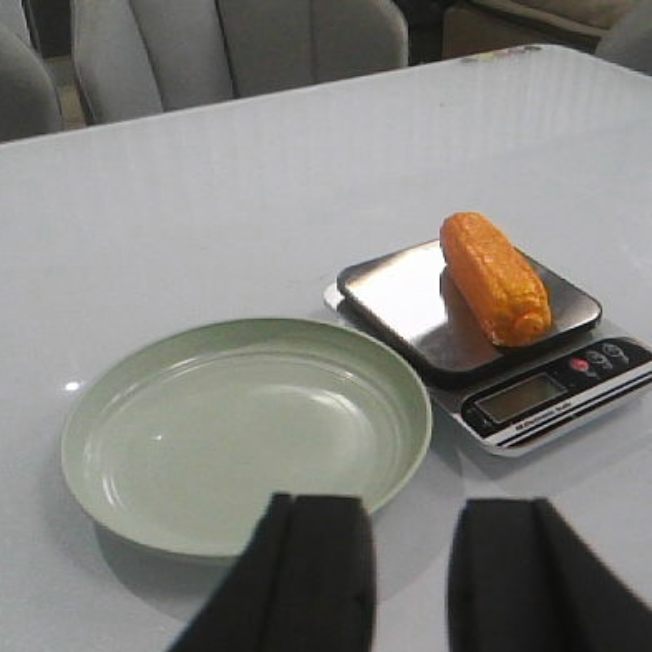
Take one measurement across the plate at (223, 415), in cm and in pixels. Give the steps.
Physical span: about 19.2 cm
Opposite edges: (70, 489), (416, 376)
Apparent span = sqrt((416 - 70)^2 + (489 - 376)^2) = 364 px
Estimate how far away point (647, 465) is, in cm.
46.5
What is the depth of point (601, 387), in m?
0.484
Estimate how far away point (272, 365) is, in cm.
51.3
